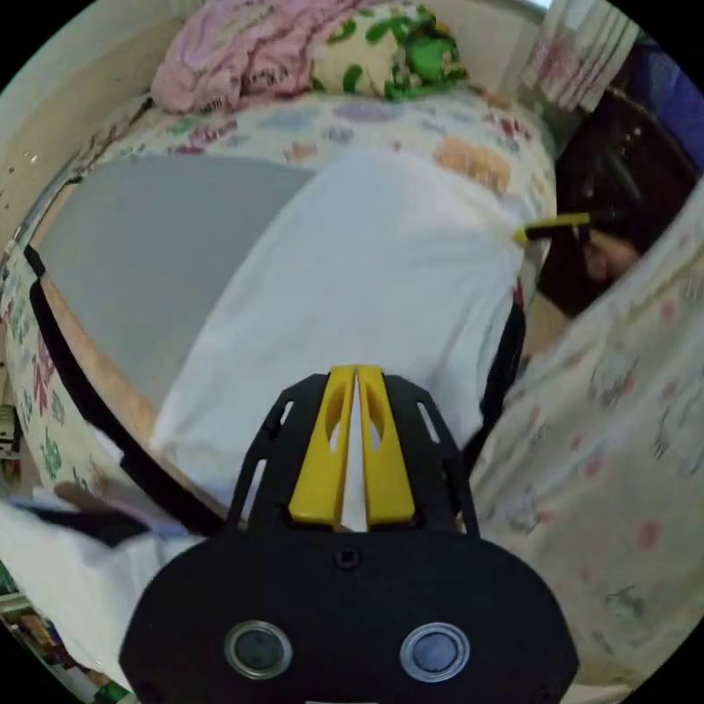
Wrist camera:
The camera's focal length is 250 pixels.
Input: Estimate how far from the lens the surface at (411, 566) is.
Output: approximately 41 mm
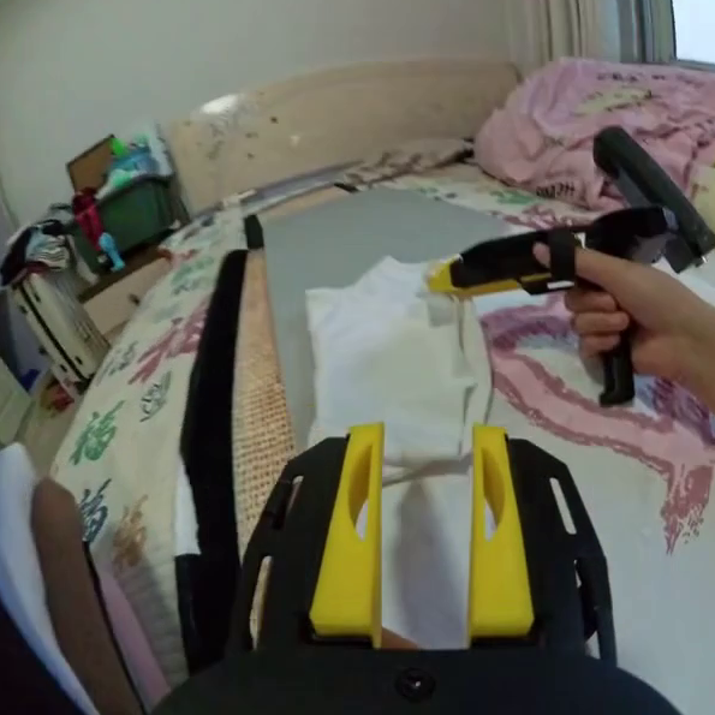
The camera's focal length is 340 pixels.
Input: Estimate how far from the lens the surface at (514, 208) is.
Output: approximately 826 mm
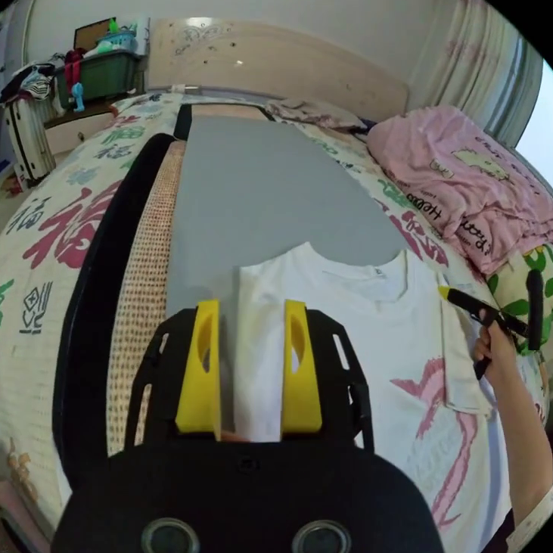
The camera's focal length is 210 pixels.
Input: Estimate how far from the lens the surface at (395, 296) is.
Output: approximately 341 mm
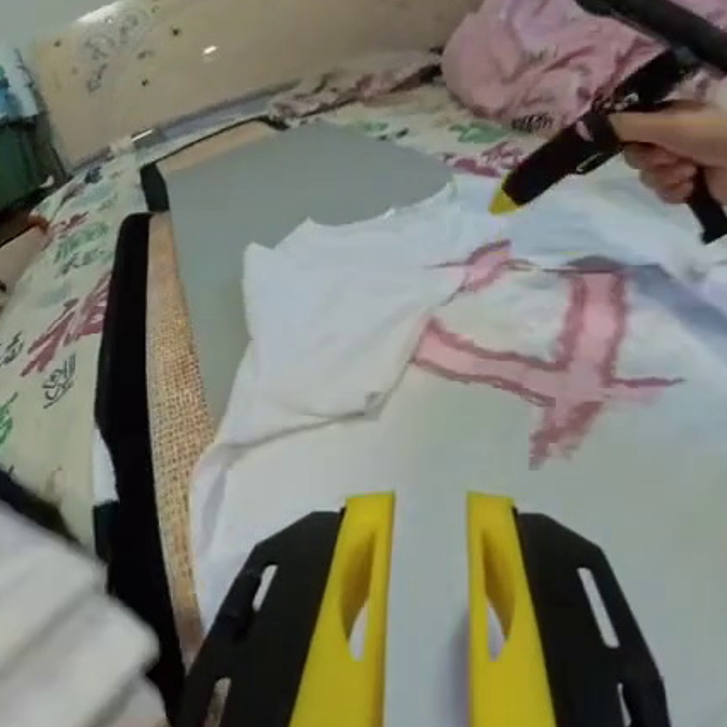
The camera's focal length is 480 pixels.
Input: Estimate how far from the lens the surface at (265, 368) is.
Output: approximately 488 mm
